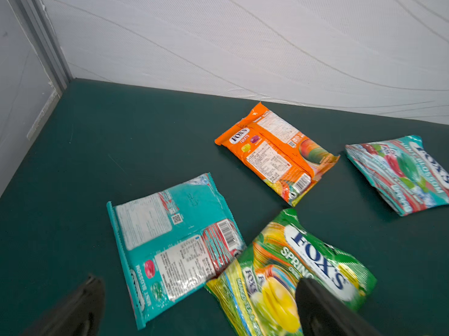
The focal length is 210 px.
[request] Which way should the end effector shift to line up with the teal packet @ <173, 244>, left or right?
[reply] left
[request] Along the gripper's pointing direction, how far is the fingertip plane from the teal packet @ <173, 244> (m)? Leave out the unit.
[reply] 0.121
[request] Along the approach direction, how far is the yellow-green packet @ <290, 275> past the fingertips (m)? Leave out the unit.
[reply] 0.101
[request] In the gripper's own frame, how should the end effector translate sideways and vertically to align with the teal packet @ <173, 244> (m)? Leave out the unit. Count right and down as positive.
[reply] -0.032, 0.093
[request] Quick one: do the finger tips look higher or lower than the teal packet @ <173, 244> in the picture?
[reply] lower
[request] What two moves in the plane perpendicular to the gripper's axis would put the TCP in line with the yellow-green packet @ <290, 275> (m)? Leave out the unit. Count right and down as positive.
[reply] 0.105, 0.119
